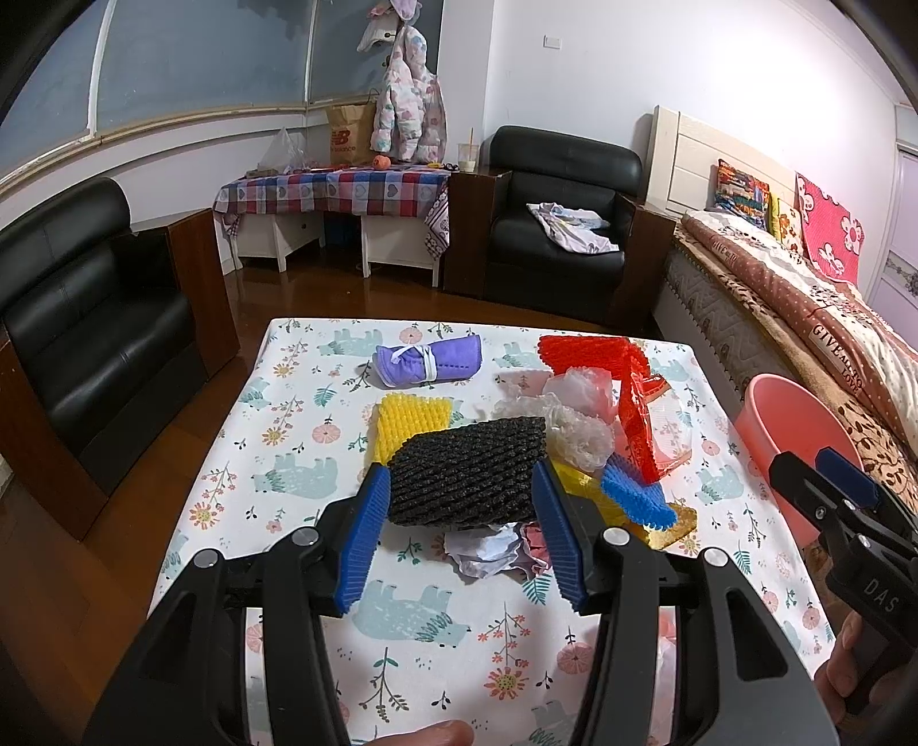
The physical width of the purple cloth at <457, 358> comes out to 3.2 cm.
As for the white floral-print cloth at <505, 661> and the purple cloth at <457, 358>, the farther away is the purple cloth.
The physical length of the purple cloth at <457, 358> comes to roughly 9.7 cm.
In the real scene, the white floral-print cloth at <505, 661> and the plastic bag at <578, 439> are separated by 14.4 cm, point to point.
